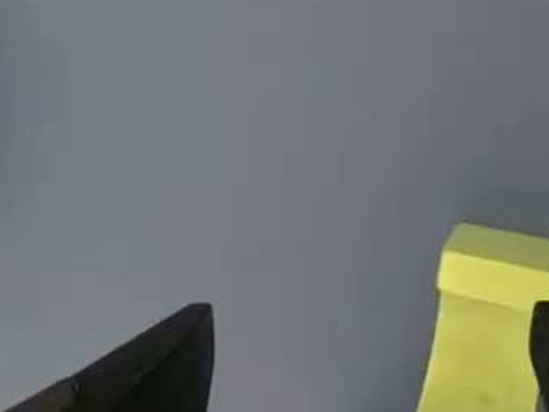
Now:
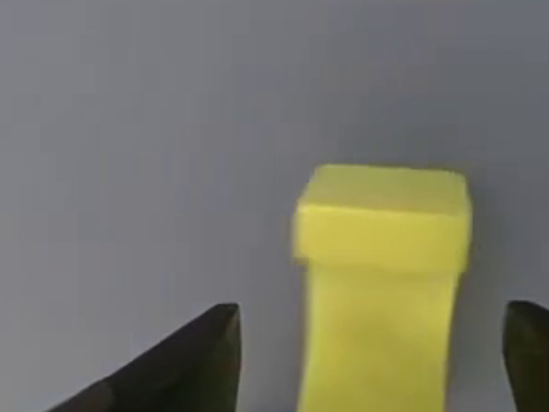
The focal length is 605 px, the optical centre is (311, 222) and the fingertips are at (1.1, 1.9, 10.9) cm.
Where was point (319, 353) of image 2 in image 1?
[438, 363]
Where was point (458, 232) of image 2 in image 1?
out of view
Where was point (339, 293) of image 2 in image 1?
[461, 319]
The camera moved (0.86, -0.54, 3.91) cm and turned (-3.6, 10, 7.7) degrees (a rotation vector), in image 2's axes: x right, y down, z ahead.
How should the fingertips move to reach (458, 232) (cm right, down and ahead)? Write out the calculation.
In image 1: out of view, so can't triangulate
Depth ≈ 11.1 cm
Right of the camera = (x - centre x) · depth / focal length = (458 - 311) · 11.1 / 605 = 2.7 cm
Down from the camera = (y - centre y) · depth / focal length = (232 - 222) · 11.1 / 605 = 0.2 cm
Offset = (right, down, depth) - fingertips = (2.7, 0.2, 11.1) - (1.1, 1.9, 10.9) = (1.6, -1.7, 0.2) cm
Between the fingers? maybe
